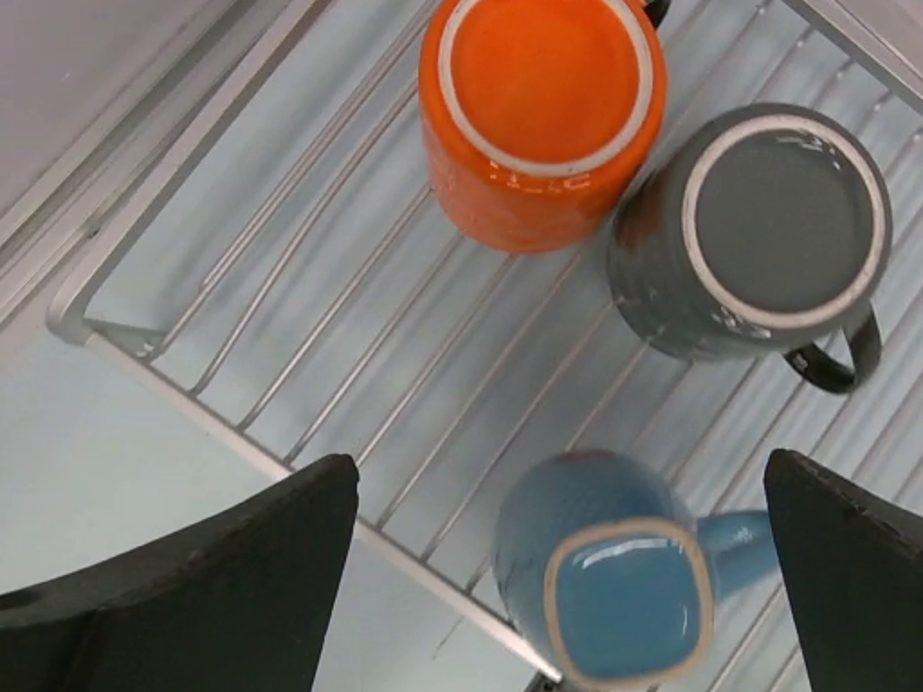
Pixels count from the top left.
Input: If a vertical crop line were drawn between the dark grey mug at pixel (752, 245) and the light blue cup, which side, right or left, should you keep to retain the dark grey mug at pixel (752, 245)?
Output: Right
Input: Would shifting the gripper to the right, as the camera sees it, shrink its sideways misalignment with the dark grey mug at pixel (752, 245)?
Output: Yes
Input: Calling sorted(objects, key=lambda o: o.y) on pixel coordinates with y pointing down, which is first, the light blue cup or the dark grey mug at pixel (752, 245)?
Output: The dark grey mug
